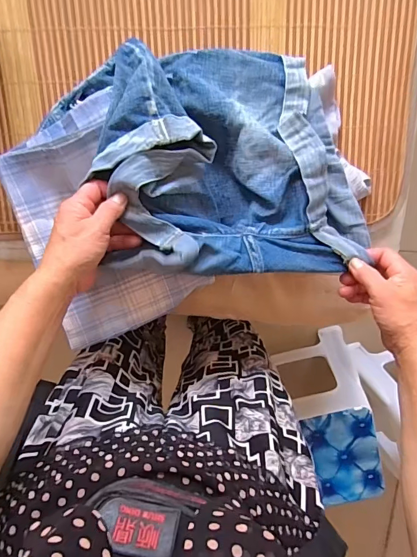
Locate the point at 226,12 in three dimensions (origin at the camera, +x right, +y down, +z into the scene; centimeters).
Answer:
(2.1, -30.9, 45.4)

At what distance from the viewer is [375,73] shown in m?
0.475

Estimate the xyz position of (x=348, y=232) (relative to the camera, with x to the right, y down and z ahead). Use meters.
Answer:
(0.158, -0.052, 0.441)

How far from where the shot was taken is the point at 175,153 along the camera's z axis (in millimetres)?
385

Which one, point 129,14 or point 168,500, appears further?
point 129,14

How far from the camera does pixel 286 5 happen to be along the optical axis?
451 millimetres

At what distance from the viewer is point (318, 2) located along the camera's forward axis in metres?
0.454

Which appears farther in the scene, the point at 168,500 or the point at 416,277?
the point at 416,277

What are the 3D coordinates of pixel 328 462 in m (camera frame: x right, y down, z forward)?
(0.256, 0.392, 0.833)

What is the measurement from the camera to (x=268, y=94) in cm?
44.0

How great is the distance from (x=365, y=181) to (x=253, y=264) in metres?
0.194

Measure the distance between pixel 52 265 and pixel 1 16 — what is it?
330 mm

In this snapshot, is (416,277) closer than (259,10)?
Yes

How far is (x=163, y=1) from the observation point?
0.454 m

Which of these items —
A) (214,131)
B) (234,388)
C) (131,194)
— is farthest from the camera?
(234,388)

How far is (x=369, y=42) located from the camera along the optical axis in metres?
0.467

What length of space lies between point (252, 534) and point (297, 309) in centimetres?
40.2

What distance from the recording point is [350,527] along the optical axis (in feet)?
2.765

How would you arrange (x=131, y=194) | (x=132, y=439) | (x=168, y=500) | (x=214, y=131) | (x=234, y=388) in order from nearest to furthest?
(x=168, y=500) → (x=132, y=439) → (x=131, y=194) → (x=214, y=131) → (x=234, y=388)

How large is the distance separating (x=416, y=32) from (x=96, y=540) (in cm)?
57.5

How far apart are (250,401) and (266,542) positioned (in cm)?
26.5

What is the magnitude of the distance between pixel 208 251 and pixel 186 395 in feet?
0.690

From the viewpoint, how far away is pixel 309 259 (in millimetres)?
421
